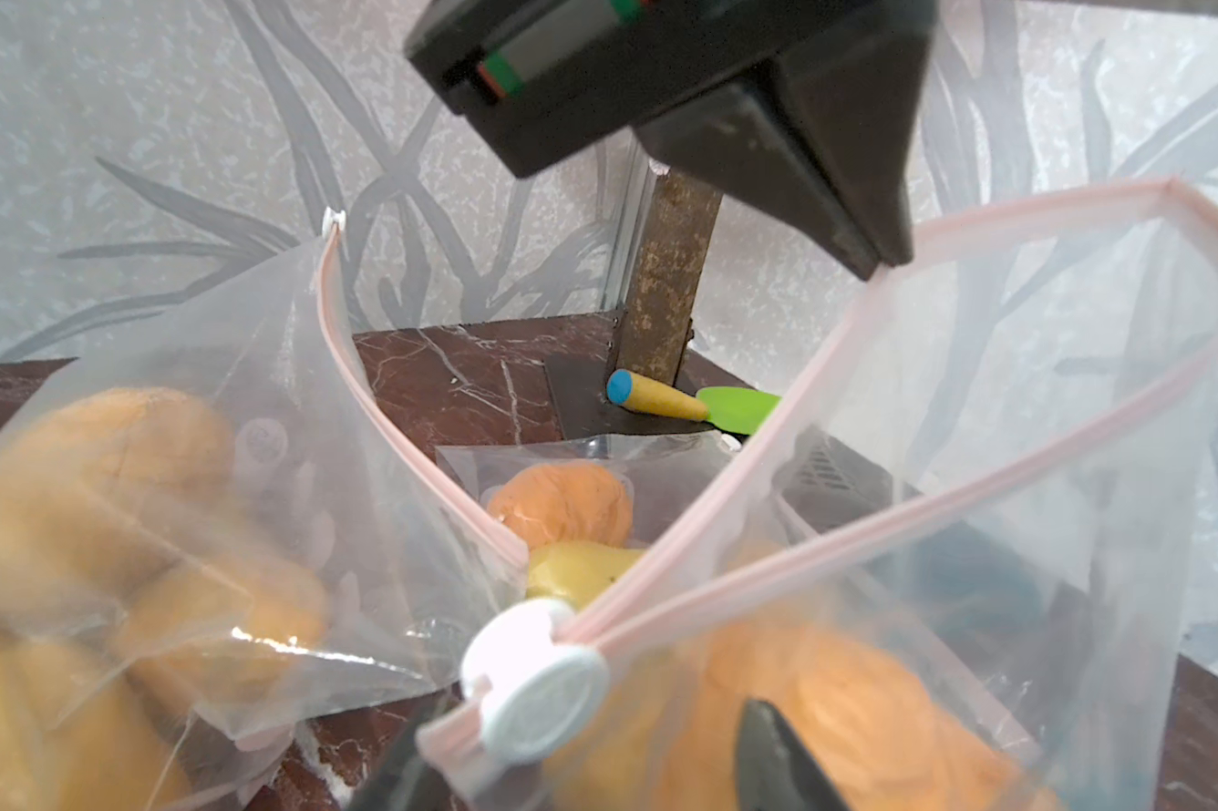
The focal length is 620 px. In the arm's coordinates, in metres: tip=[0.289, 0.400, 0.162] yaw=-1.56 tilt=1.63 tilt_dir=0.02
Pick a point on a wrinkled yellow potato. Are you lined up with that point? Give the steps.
Wrinkled yellow potato: at (48, 528)
Going straight down, the gripper lands at: (594, 727)
Error right in the image ≈ -0.138 m
Error up in the image ≈ 0.065 m
Image right, in the arm's axes = (cos(yaw), sin(yaw)) = (cos(-1.56), sin(-1.56)) = (0.011, -1.000)
Image up, in the arm's axes = (-sin(yaw), cos(yaw)) = (1.000, 0.011)
Move = error right × image right + error up × image up = -0.138 × (0.011, -1.000) + 0.065 × (1.000, 0.011) = (0.063, 0.139) m
Goal = tip + move = (0.289, 0.400) + (0.063, 0.139) = (0.352, 0.539) m
Length of the move = √(0.063² + 0.139²) = 0.153 m
Lined up (within 0.02 m)? 0.153 ≥ 0.02, so no
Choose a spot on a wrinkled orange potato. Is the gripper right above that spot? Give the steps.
Wrinkled orange potato: at (559, 502)
Going straight down, the gripper lands at: (594, 727)
Error right in the image ≈ -0.001 m
Error up in the image ≈ 0.175 m
Image right, in the arm's axes = (cos(yaw), sin(yaw)) = (cos(-1.56), sin(-1.56)) = (0.011, -1.000)
Image up, in the arm's axes = (-sin(yaw), cos(yaw)) = (1.000, 0.011)
Move = error right × image right + error up × image up = -0.001 × (0.011, -1.000) + 0.175 × (1.000, 0.011) = (0.175, 0.003) m
Goal = tip + move = (0.289, 0.400) + (0.175, 0.003) = (0.464, 0.403) m
Length of the move = √(0.175² + 0.003²) = 0.175 m
Lined up (within 0.02 m)? 0.175 ≥ 0.02, so no
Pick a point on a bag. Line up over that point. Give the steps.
Bag: at (194, 567)
Going straight down, the gripper lands at: (594, 727)
Error right in the image ≈ -0.092 m
Error up in the image ≈ 0.051 m
Image right, in the arm's axes = (cos(yaw), sin(yaw)) = (cos(-1.56), sin(-1.56)) = (0.011, -1.000)
Image up, in the arm's axes = (-sin(yaw), cos(yaw)) = (1.000, 0.011)
Move = error right × image right + error up × image up = -0.092 × (0.011, -1.000) + 0.051 × (1.000, 0.011) = (0.050, 0.093) m
Goal = tip + move = (0.289, 0.400) + (0.050, 0.093) = (0.339, 0.493) m
Length of the move = √(0.050² + 0.093²) = 0.106 m
Lined up before moving (within 0.02 m)? 0.106 ≥ 0.02, so no
